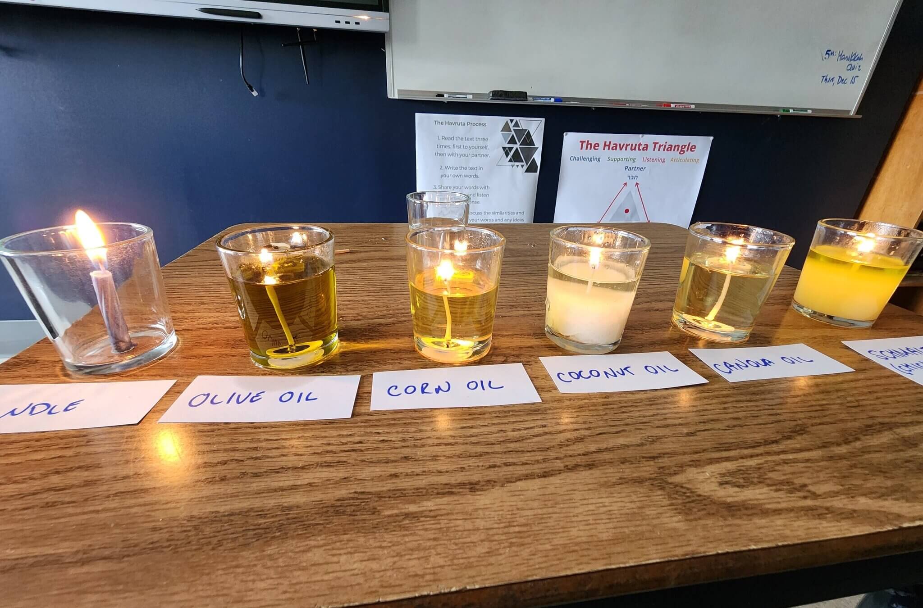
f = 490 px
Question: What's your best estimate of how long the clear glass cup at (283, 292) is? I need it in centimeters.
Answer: about 7.1 centimeters

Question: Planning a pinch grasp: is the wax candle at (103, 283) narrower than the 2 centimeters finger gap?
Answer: yes

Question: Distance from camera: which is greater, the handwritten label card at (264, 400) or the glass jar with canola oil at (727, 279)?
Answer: the glass jar with canola oil

